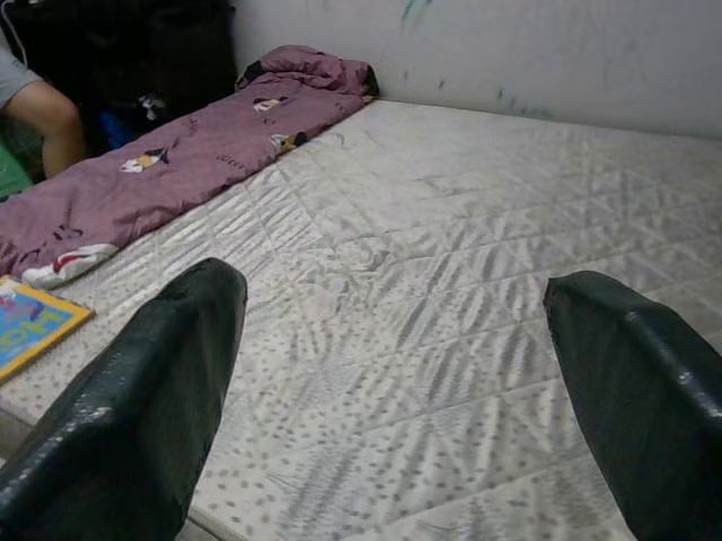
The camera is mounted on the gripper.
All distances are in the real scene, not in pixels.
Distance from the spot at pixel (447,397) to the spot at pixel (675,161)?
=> Roughly 93.7 centimeters
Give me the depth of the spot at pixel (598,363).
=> Roughly 8.2 centimeters
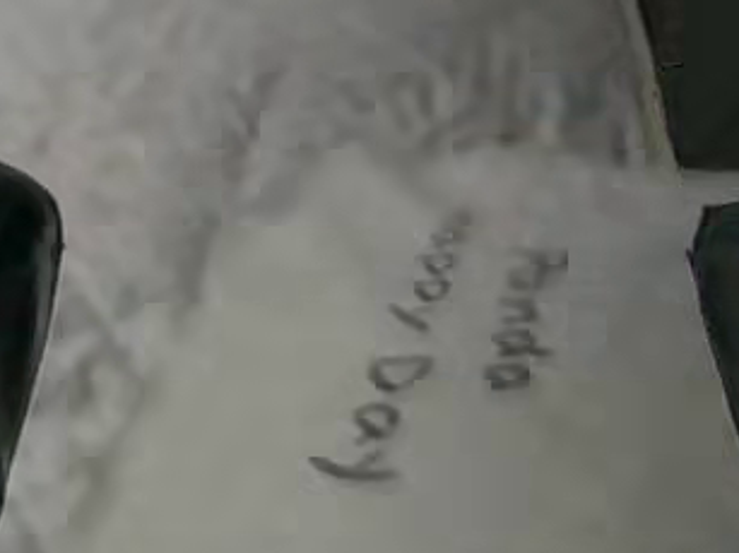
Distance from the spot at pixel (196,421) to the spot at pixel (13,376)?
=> Roughly 26.0 centimeters
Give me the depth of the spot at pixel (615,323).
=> Roughly 37.4 centimeters
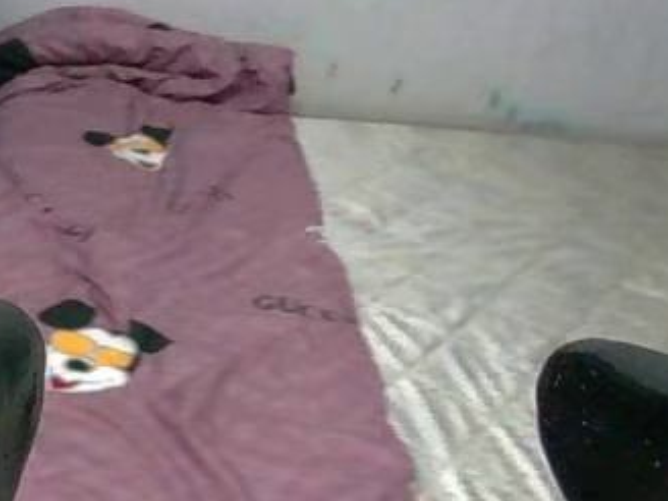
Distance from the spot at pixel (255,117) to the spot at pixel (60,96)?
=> Roughly 28.8 centimeters
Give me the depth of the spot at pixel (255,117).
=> Roughly 125.3 centimeters
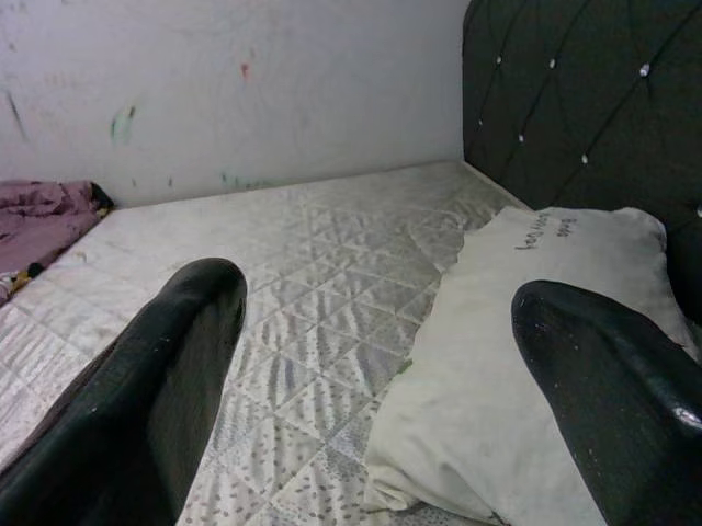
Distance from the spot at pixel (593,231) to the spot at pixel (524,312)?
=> Roughly 63.0 centimeters
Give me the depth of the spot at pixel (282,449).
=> Roughly 57.3 centimeters
